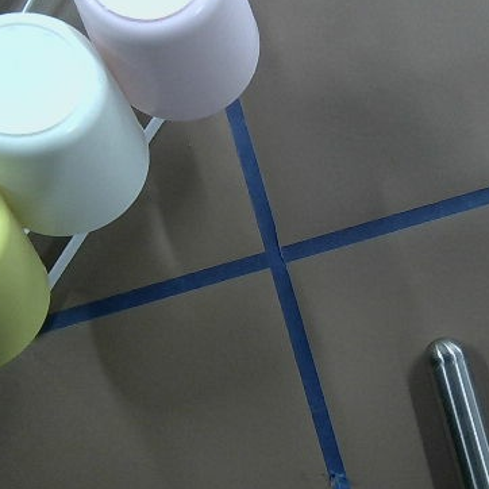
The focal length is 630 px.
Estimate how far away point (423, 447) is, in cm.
36.4
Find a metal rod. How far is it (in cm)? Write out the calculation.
Pixel: (451, 373)
Edges: (456, 448), (487, 439)
Span in the image = √((487 - 456)² + (448 - 439)²) = 32 px
Actual span ≈ 1.8 cm
Distance = focal length × actual span / span in the image = 630 × 1.8 / 32 = 35.4 cm
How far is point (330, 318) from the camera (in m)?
0.368
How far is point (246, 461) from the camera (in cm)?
36.4
